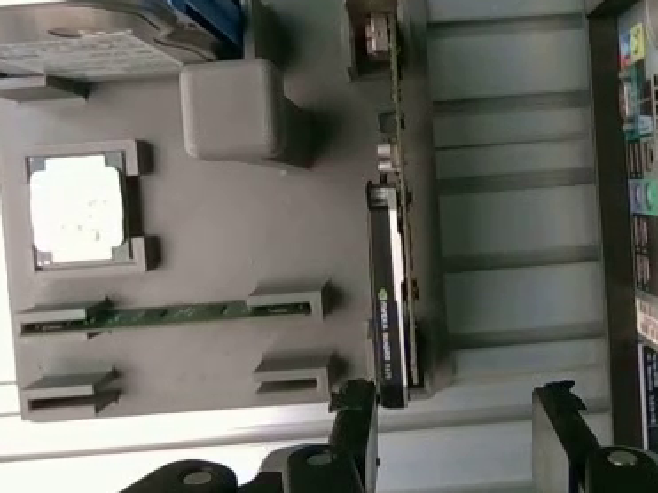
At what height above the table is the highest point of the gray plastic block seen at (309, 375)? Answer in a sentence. The top of the gray plastic block seen at (309, 375) is 2.8 cm above the table.
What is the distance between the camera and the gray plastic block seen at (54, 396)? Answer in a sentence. The camera sees the gray plastic block seen at (54, 396) at a depth of 32.8 cm.
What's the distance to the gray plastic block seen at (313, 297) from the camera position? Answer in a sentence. Relative to the camera, the gray plastic block seen at (313, 297) sits at a depth of 32.7 cm.
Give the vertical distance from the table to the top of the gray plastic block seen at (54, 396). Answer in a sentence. The top of the gray plastic block seen at (54, 396) is 3.0 cm above the table.
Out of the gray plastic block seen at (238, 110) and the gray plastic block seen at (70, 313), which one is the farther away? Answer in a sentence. Between the gray plastic block seen at (238, 110) and the gray plastic block seen at (70, 313), the more distant from the lens is the gray plastic block seen at (70, 313).
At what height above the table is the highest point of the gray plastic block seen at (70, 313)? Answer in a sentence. Measured up from the table, the highest point of the gray plastic block seen at (70, 313) is at 3.0 cm.
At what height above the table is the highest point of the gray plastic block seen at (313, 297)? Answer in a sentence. The top of the gray plastic block seen at (313, 297) is 3.0 cm above the table.
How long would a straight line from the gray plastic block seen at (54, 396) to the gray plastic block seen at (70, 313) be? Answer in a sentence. A straight line from the gray plastic block seen at (54, 396) to the gray plastic block seen at (70, 313) would be 4.1 cm long.
